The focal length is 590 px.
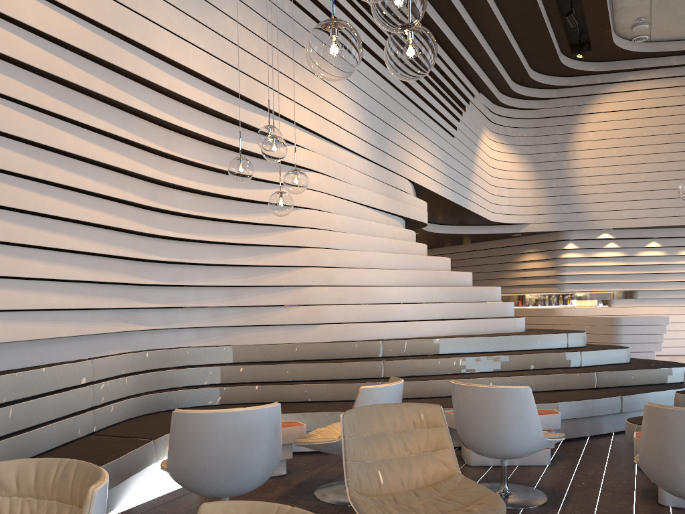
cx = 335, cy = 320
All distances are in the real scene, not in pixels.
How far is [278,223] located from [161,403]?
1.86 metres

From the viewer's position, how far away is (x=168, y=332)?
5091 mm

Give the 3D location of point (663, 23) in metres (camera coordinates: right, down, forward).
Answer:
(5.82, -5.28, 10.46)

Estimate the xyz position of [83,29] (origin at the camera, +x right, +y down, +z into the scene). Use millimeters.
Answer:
(-1406, -1625, 3295)

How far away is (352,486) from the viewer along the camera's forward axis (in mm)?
2613

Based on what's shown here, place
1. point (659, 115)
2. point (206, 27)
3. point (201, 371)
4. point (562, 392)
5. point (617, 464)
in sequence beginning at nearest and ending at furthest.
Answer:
point (206, 27)
point (617, 464)
point (201, 371)
point (562, 392)
point (659, 115)

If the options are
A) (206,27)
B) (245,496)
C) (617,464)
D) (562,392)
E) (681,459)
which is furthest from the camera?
(562,392)

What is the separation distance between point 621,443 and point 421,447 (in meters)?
3.14

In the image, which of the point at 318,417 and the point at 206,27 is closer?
the point at 206,27

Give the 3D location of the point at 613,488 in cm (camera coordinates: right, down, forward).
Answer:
(187, 112, 396)

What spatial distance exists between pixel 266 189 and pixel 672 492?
12.3 ft

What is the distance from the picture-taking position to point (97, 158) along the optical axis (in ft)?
11.8

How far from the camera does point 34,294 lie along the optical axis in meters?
3.44

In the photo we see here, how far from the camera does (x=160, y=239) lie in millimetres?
4547

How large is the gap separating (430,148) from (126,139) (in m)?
5.58

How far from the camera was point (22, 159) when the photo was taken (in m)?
3.14

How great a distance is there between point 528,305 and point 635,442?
419 inches

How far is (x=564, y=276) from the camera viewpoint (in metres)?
12.8

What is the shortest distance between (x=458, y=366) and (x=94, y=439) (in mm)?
3352

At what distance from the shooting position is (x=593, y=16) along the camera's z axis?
9758 millimetres

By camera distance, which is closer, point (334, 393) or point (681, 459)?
point (681, 459)

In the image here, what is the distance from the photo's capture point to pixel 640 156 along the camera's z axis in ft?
38.6
